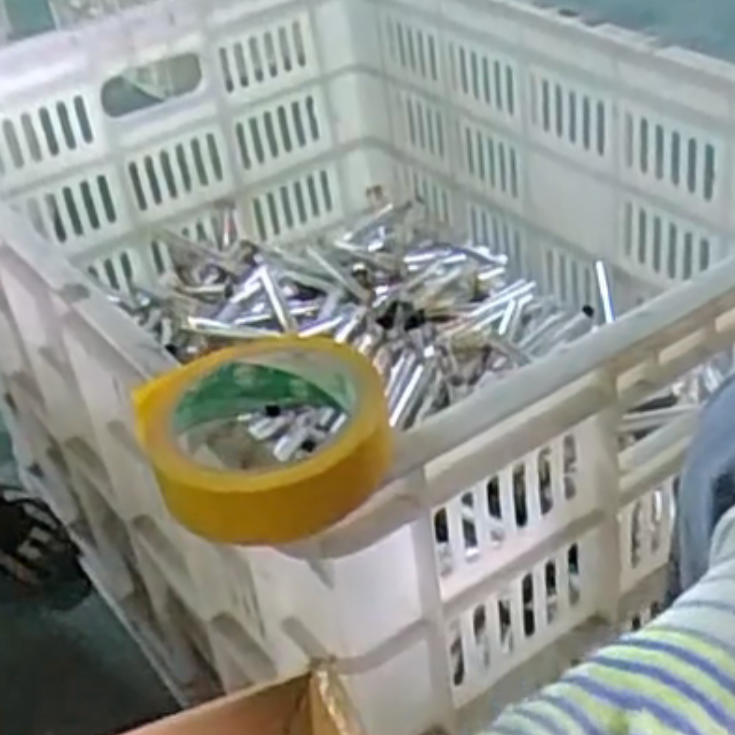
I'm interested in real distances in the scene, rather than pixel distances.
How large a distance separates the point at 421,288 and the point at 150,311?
238mm

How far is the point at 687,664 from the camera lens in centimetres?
25.6

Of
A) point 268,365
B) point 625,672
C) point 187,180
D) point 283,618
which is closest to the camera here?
point 625,672

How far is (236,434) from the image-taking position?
1.794 ft

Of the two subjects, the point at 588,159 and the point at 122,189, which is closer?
the point at 588,159

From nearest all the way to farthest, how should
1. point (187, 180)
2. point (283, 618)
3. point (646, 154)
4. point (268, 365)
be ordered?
point (268, 365) < point (283, 618) < point (646, 154) < point (187, 180)

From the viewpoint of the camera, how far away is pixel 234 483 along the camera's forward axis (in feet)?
1.549

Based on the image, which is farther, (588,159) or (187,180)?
(187,180)

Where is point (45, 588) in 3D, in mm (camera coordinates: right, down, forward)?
(-268, 183, 1030)

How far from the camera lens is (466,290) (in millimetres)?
1061

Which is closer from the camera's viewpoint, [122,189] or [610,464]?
[610,464]

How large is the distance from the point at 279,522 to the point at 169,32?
671mm

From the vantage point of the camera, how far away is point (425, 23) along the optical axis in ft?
3.476

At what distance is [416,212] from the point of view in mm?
1153

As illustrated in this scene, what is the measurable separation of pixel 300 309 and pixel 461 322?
14.3 cm

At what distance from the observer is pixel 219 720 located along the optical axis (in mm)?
454

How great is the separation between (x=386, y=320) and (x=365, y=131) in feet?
0.819

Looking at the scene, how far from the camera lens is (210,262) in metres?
1.086

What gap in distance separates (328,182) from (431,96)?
15.9 centimetres

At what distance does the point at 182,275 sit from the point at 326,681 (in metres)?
0.676

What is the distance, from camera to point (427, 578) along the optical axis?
58.3 cm

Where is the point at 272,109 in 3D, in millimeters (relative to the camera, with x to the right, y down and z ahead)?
(-92, -249, 1137)

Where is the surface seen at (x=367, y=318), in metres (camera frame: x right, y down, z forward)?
(0.000, -0.042, 1.024)
